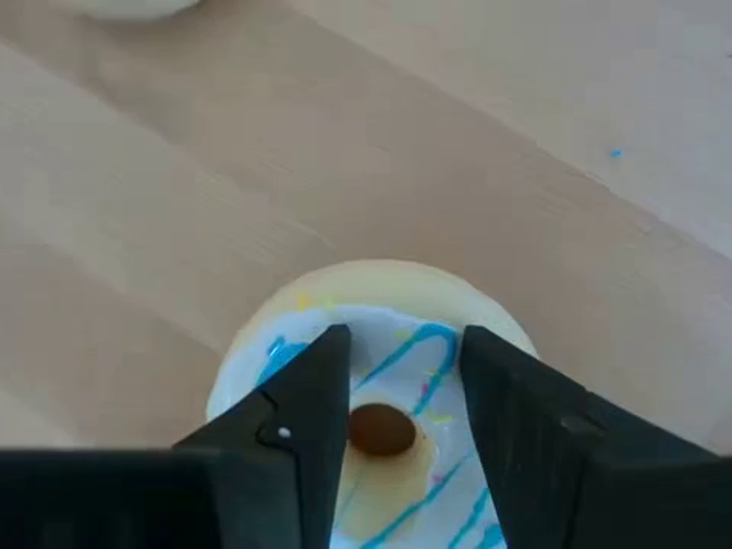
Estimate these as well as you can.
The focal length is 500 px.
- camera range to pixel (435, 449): 0.123 m
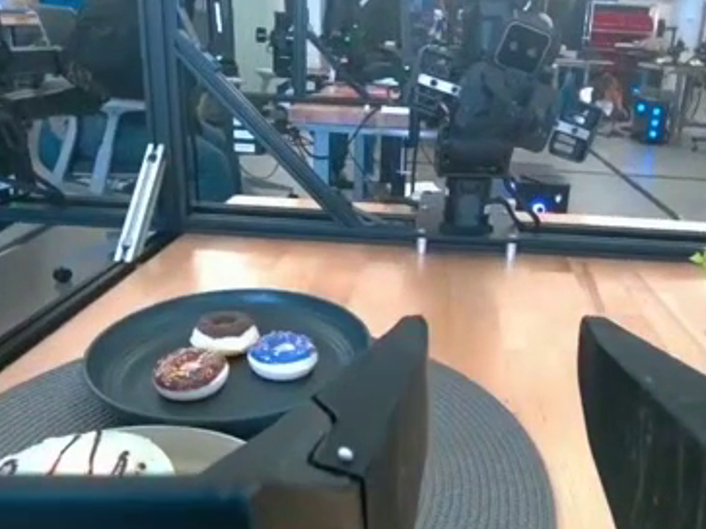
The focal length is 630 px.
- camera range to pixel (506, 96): 0.558 m
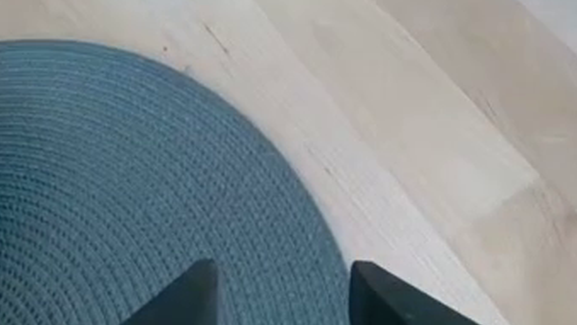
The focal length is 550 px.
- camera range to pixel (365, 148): 0.246 m
